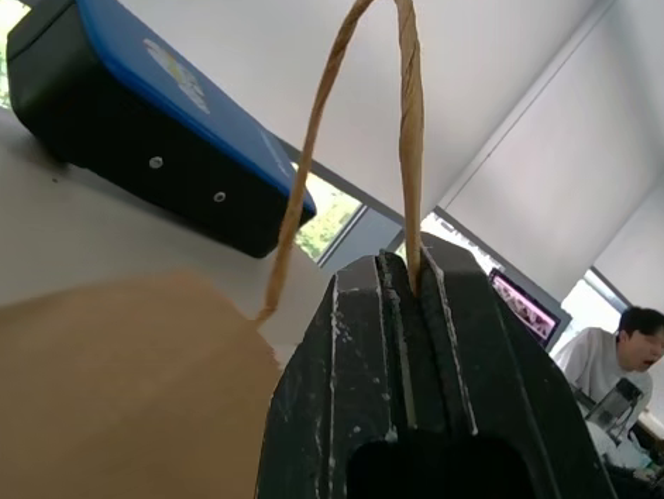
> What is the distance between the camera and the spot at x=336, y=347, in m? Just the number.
0.065
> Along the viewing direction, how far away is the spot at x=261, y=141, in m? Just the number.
0.679
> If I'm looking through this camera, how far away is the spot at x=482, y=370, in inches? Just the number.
2.4
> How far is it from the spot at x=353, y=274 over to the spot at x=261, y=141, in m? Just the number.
0.620
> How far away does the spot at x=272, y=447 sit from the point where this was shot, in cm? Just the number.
6.2
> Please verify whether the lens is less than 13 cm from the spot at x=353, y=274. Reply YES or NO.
YES.
